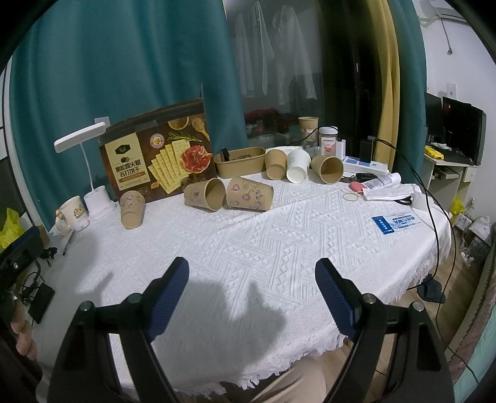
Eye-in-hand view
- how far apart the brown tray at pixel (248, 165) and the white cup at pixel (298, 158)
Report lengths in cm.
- 16.0 cm.
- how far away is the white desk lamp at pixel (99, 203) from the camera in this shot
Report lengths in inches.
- 19.4 in.
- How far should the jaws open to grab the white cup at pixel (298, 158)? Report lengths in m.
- 0.056 m.
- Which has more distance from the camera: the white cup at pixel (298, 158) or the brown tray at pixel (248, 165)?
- The brown tray.
